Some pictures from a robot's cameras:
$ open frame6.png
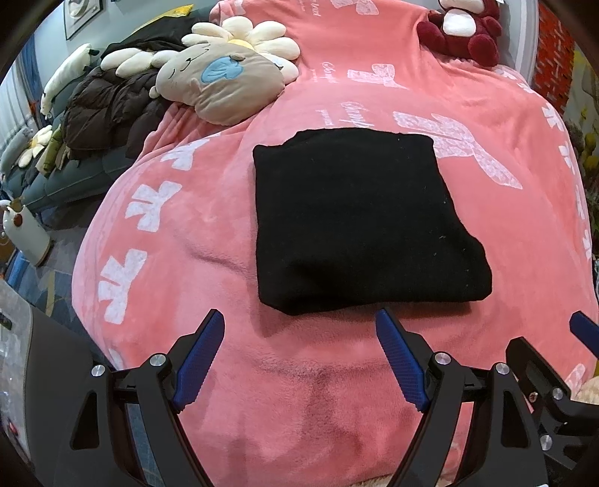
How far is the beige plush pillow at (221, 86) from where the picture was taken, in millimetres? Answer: ~467 millimeters
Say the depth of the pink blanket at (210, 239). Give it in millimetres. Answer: ~264 millimeters
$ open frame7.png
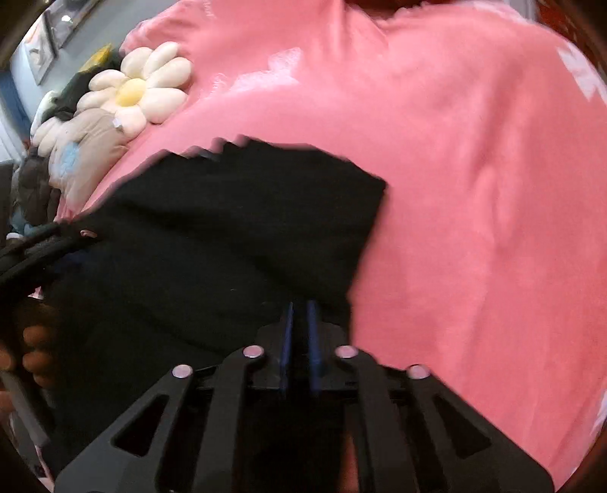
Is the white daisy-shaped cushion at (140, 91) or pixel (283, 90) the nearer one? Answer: pixel (283, 90)
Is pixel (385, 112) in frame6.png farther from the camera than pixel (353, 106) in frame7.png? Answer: yep
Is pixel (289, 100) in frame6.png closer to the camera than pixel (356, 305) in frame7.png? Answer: nope
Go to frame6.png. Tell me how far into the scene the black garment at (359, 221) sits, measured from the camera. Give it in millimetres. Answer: ~181 millimeters
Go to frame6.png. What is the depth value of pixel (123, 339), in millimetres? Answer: ~201 millimeters
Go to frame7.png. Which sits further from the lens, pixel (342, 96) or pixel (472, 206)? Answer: pixel (342, 96)
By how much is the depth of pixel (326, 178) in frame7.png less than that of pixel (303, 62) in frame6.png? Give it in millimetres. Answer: 633 millimeters
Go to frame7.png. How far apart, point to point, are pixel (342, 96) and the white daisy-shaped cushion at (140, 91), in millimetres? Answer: ~798 millimeters
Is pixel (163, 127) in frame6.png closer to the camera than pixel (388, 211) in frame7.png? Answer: nope
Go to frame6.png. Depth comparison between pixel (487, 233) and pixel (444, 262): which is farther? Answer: pixel (487, 233)
